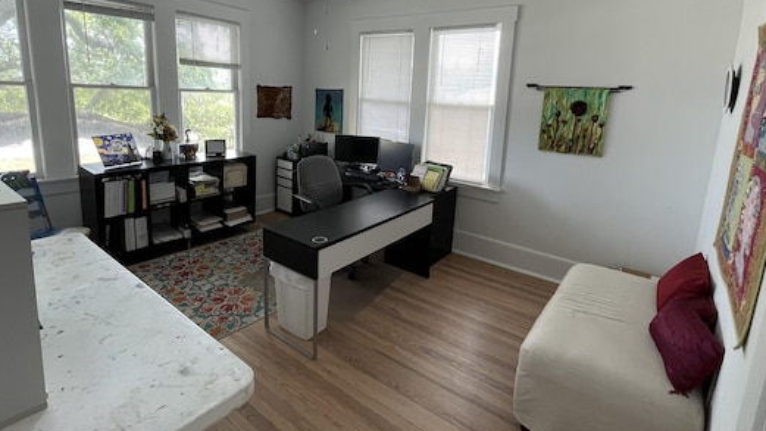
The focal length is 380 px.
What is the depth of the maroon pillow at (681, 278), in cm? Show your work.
Opposite edges: (656, 290), (710, 273)
True size: about 28.7 cm
Apparent size = sqrt((710 - 656)^2 + (290 - 273)^2) = 57 px
Distance = focal length * true size / apparent size = 380 * 28.7 / 57 = 191.3 cm
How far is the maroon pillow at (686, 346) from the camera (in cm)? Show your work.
Opposite edges: (674, 299), (701, 388)
True size: about 36.0 cm
Apparent size = sqrt((701 - 674)^2 + (388 - 299)^2) = 93 px
Distance = focal length * true size / apparent size = 380 * 36.0 / 93 = 147.1 cm
